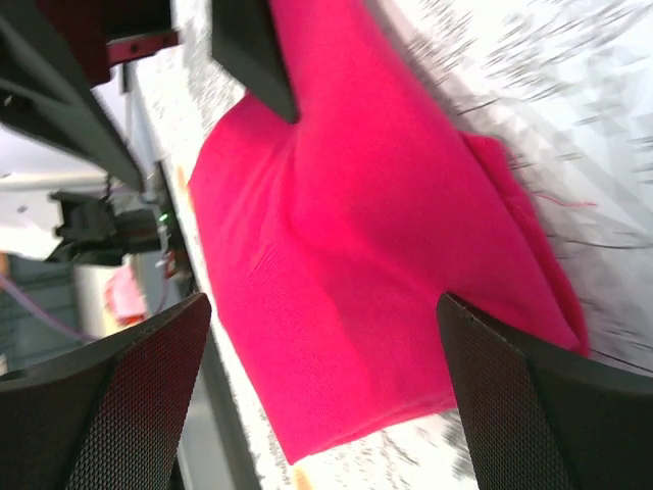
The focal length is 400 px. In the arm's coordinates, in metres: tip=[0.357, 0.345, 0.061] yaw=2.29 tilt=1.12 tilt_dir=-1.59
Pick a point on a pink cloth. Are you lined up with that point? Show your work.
Pink cloth: pixel (341, 218)
Spot straight below the gripper: (390, 286)
Gap right in the image ≈ -0.026 m
Gap up in the image ≈ 0.025 m
Image right, in the arm's axes = (cos(yaw), sin(yaw)) = (cos(2.29), sin(2.29)) = (-0.659, 0.752)
Image up, in the arm's axes = (-sin(yaw), cos(yaw)) = (-0.752, -0.659)
Move = gap right × image right + gap up × image up = -0.026 × (-0.659, 0.752) + 0.025 × (-0.752, -0.659) = (-0.002, -0.036) m
New position = tip + move = (0.357, 0.345) + (-0.002, -0.036) = (0.355, 0.309) m
Length of the move = √((-0.002)² + (-0.036)²) = 0.036 m
Lined up (within 0.02 m)? 0.036 ≥ 0.02, so no
